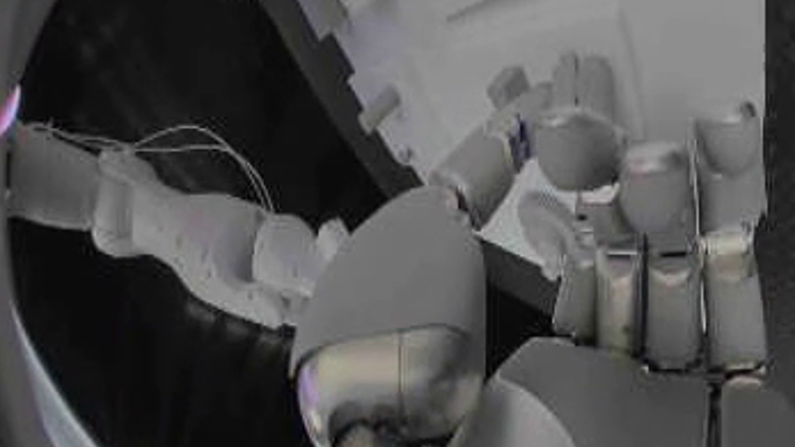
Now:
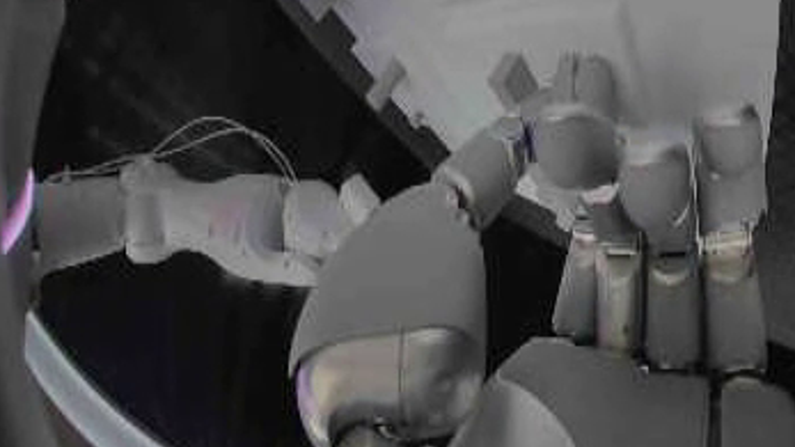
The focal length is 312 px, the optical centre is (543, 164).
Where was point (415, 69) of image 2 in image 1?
[409, 98]
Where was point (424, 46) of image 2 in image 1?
[422, 72]
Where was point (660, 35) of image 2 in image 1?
[656, 38]
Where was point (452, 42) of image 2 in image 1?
[452, 60]
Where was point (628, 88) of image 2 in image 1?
[625, 94]
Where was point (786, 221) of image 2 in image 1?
[781, 241]
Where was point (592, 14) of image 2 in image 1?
[593, 15]
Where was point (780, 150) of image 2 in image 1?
[772, 156]
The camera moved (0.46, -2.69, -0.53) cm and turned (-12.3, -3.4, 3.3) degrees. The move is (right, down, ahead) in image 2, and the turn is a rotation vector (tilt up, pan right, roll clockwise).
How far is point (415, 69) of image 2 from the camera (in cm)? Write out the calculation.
In image 1: (409, 98)
Lens distortion: too large to triangulate
Depth by eye ≈ 23.2 cm
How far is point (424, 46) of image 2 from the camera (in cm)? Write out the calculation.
In image 1: (422, 72)
Lens distortion: too large to triangulate
Depth by eye ≈ 21.6 cm
